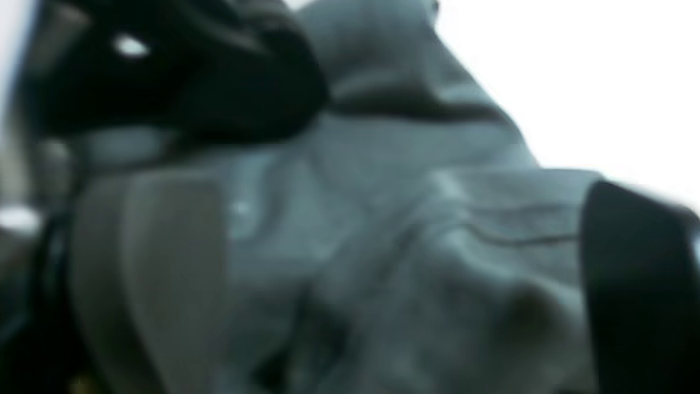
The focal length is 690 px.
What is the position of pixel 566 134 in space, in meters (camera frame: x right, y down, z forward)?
(0.074, -0.021, 0.231)

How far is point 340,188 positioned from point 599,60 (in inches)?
4.10

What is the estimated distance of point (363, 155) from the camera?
0.687 ft

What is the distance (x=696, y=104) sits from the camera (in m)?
0.232

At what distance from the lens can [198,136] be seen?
21.2 centimetres

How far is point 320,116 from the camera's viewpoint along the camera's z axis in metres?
0.218

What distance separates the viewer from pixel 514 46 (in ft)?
0.782

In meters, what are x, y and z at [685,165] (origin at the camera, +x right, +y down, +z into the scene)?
(0.114, -0.010, 0.227)

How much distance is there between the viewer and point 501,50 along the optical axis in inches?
9.37

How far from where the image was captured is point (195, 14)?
6.44 inches

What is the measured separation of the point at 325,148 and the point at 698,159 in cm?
12.6

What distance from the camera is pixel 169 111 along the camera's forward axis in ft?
0.607

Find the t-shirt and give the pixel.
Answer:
[411,363]
